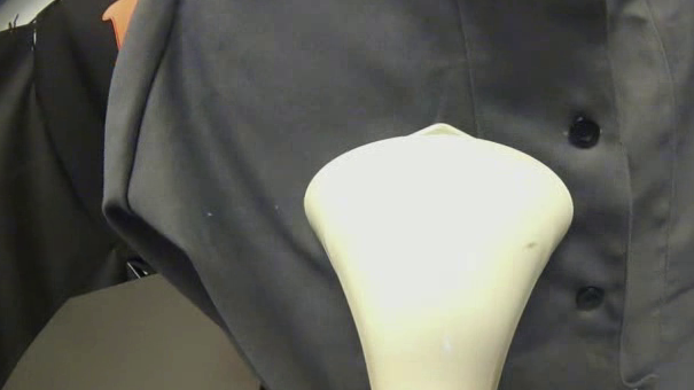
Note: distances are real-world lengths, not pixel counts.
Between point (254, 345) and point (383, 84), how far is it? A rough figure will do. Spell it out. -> One hundred fifty-six millimetres
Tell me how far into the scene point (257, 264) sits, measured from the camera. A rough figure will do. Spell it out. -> One hundred seventy-six millimetres
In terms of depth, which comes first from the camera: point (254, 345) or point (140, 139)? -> Point (140, 139)
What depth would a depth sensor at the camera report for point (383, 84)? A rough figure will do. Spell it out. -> One hundred fifty-six millimetres
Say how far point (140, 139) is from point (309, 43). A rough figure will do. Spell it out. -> Eighty-six millimetres
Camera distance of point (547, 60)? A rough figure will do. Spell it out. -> One hundred thirty-eight millimetres
